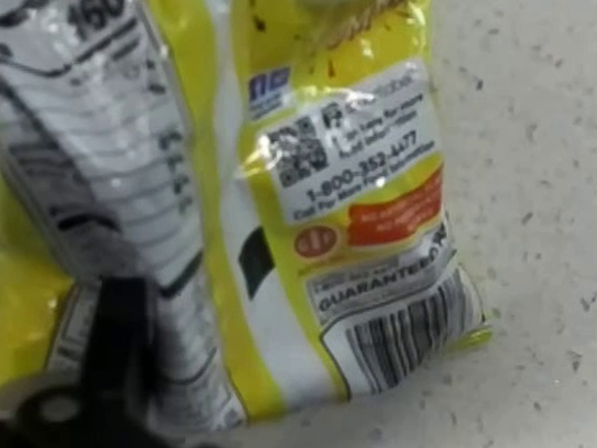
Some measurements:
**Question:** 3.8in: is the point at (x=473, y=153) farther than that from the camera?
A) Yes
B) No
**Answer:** A

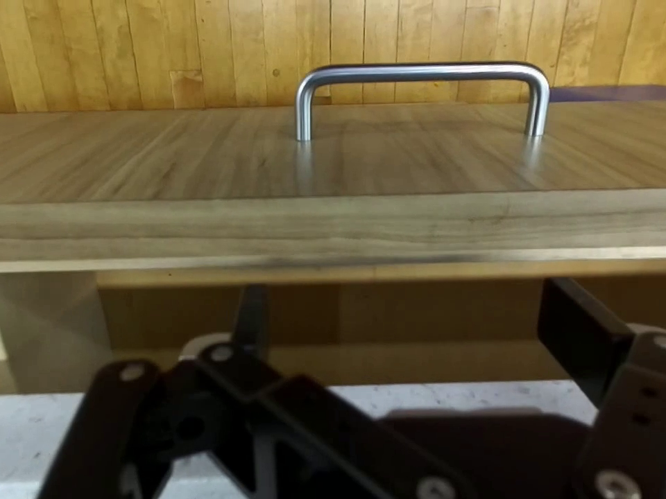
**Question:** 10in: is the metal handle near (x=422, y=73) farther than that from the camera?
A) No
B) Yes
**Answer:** A

